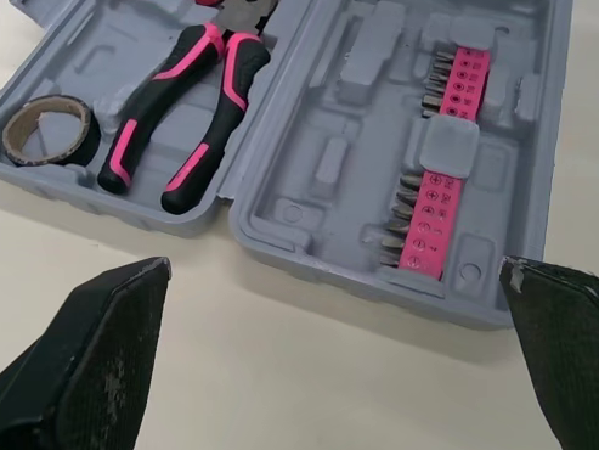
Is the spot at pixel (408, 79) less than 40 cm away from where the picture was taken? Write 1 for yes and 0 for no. 1
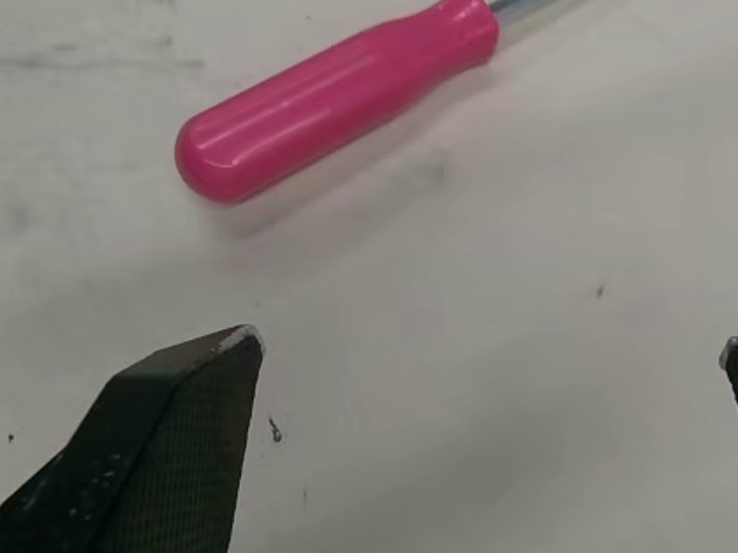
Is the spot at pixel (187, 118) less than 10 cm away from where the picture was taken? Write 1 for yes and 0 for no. 0
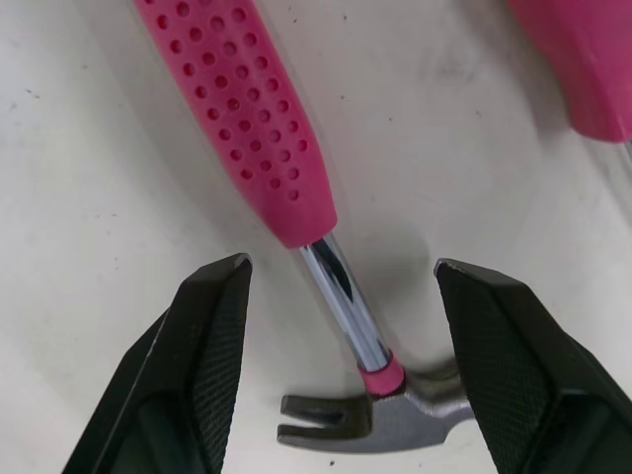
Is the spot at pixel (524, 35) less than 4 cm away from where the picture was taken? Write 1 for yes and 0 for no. 0
